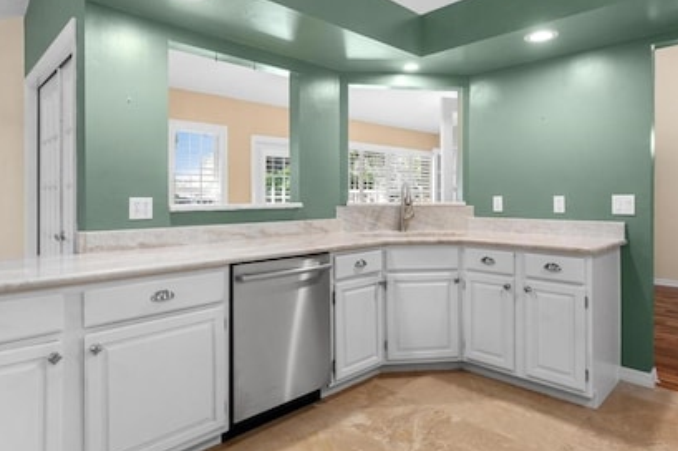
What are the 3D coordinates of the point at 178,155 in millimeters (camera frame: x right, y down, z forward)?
(-2086, -934, 5629)

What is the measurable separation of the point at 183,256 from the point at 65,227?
88 centimetres

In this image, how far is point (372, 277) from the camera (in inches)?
107

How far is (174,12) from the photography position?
2.25 m

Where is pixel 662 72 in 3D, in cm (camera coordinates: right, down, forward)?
(410, -195, 523)

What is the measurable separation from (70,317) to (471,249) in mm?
2206

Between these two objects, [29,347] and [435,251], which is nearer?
[29,347]

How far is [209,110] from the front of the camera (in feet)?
19.3

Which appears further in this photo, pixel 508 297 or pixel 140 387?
pixel 508 297

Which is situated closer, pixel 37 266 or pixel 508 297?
pixel 37 266

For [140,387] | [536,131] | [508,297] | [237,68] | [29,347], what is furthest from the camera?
[237,68]

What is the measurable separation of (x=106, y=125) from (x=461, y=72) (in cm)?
257

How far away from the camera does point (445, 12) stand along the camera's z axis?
2.83 metres

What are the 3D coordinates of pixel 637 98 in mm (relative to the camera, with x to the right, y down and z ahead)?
(1891, -807, 2624)

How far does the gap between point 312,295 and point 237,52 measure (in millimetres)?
1608

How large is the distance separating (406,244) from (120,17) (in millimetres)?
2074

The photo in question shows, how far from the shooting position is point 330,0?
236cm

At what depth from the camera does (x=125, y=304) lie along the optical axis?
5.64 ft

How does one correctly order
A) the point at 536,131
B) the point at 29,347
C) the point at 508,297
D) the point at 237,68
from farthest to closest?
the point at 237,68 → the point at 536,131 → the point at 508,297 → the point at 29,347

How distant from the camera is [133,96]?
7.50ft

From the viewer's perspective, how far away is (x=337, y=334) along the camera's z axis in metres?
2.56

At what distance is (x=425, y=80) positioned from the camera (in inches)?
136

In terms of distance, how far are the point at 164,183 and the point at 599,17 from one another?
2.58 meters
